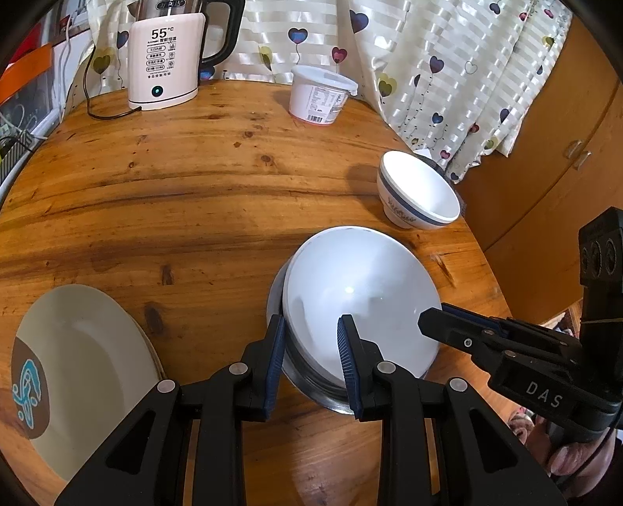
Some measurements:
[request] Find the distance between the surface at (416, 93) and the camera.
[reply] The z-distance from the camera to the surface at (416, 93) is 625 millimetres.
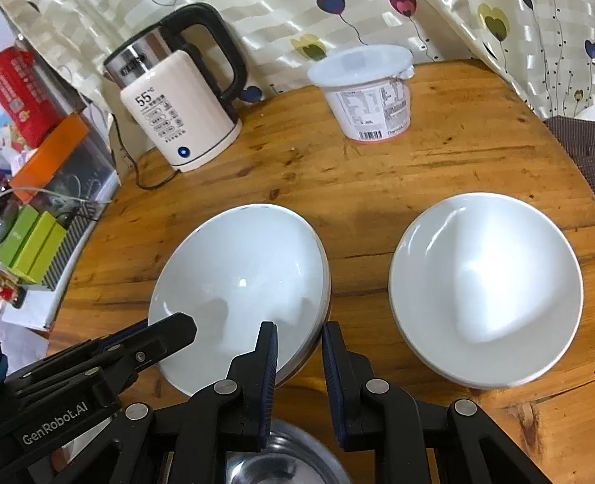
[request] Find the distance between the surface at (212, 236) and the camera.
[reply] The z-distance from the camera to the surface at (212, 236) is 180 millimetres.
